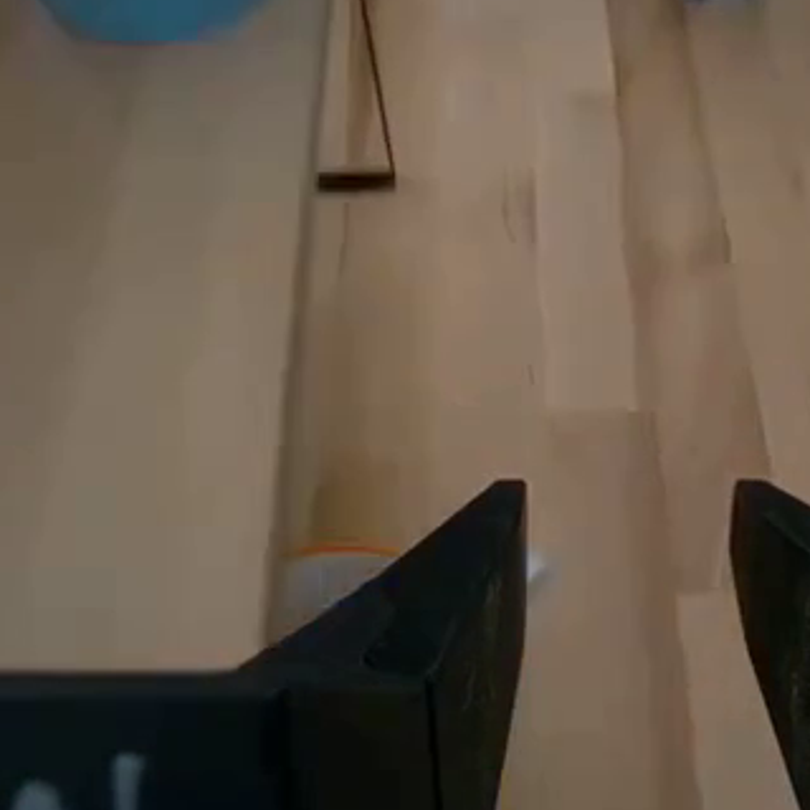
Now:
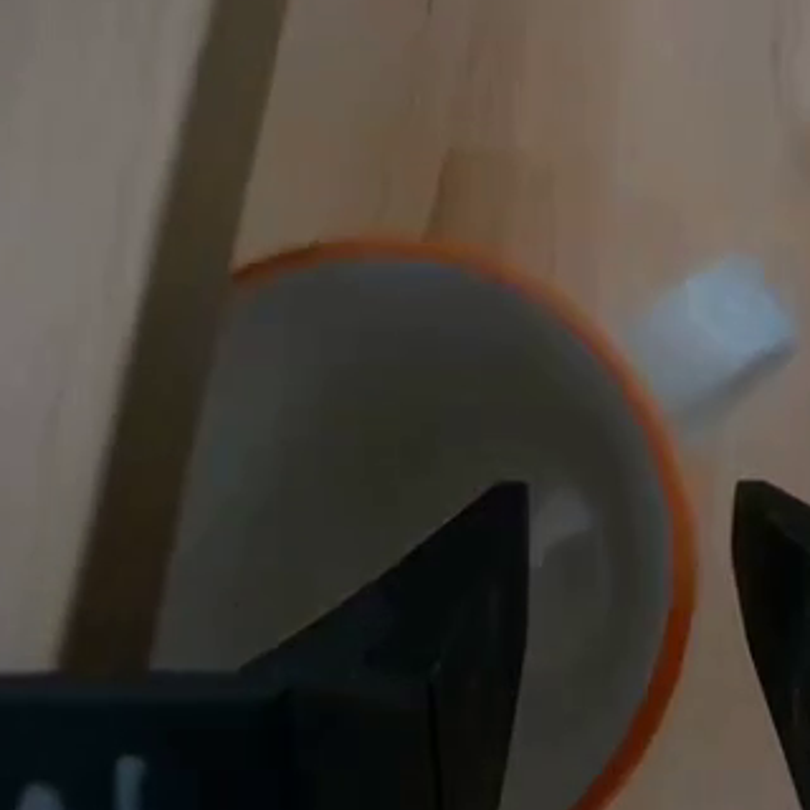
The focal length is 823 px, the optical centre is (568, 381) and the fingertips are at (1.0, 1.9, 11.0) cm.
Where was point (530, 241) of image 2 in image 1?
[383, 520]
